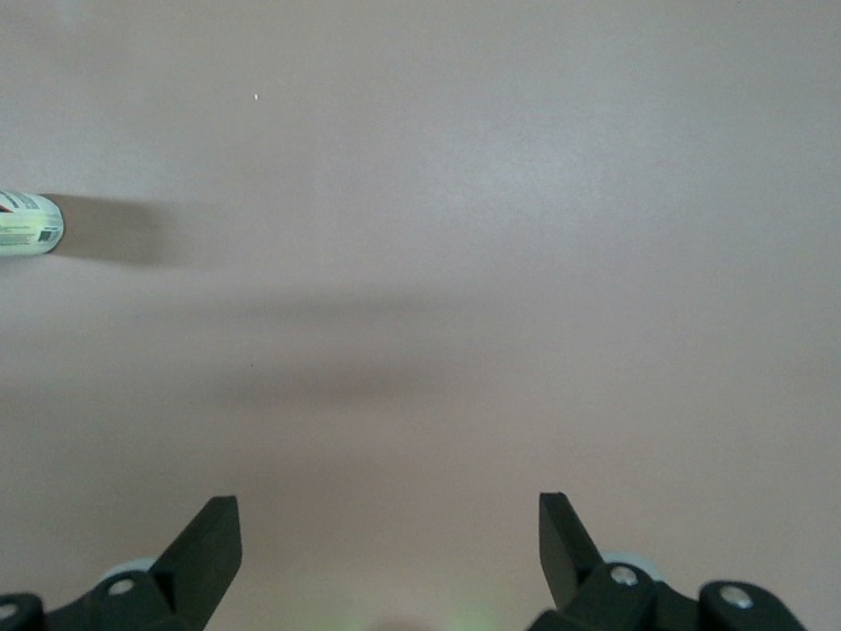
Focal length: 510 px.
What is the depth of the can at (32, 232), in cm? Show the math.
Real size ≈ 6.8 cm
Endpoints: (32, 195), (32, 254)
Size in the image = 254 - 195 = 59 px
Depth = focal length * real size / size in the image = 510 * 6.8 / 59 = 58.8 cm
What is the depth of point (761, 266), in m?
0.59
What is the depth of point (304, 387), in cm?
64.5
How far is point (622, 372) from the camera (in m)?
0.62
